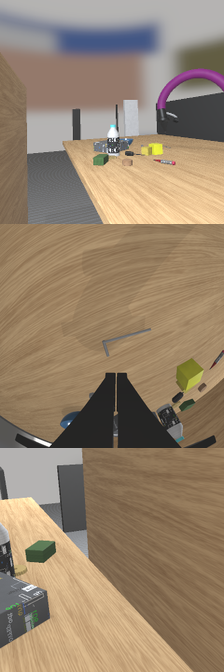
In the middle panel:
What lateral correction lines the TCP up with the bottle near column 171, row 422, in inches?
right: 7.4
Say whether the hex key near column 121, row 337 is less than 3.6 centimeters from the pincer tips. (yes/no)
no
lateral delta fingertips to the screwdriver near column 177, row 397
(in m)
right: 0.213
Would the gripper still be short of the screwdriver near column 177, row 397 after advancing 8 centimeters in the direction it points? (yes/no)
yes
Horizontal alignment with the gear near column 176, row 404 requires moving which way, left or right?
right
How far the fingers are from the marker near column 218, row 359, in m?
0.427
